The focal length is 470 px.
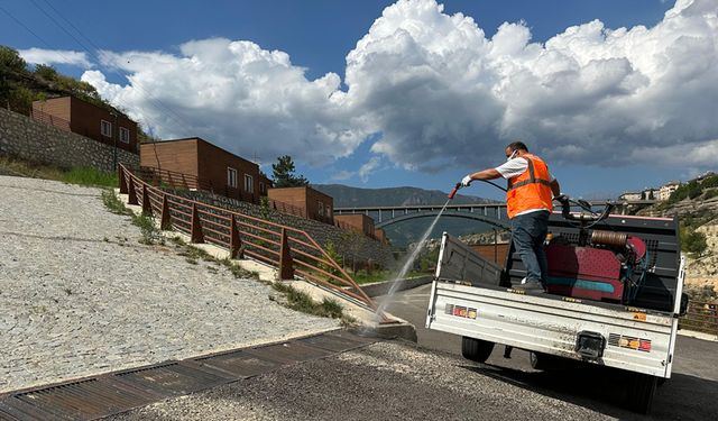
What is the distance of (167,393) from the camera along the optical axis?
3766mm

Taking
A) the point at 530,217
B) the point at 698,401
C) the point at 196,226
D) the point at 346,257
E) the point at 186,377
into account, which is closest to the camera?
the point at 186,377

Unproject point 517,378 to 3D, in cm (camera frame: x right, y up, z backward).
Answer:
(197, -209, -586)

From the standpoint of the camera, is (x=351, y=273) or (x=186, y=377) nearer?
(x=186, y=377)

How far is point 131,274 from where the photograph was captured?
27.9ft

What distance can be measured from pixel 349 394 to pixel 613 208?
4.82m

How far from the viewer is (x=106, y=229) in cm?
1229

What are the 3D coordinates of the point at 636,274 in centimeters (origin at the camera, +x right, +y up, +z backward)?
(354, -82, -604)

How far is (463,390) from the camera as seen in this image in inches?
184

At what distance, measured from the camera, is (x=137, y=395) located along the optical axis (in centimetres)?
367

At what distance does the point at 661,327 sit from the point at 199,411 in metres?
3.92

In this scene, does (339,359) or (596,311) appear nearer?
(596,311)

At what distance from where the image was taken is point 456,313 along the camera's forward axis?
16.8 ft

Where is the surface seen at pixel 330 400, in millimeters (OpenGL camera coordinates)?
(-241, -1600, -3990)

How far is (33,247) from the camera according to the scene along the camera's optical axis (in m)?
9.12

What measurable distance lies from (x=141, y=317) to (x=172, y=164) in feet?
95.3

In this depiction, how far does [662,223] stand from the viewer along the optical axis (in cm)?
659

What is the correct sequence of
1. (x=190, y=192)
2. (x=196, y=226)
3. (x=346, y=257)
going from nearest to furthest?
(x=196, y=226), (x=190, y=192), (x=346, y=257)

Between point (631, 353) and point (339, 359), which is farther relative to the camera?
point (339, 359)

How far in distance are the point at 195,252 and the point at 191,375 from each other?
298 inches

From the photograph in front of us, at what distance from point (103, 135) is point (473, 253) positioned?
1446 inches

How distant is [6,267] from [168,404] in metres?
5.57

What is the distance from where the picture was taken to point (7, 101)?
111 ft
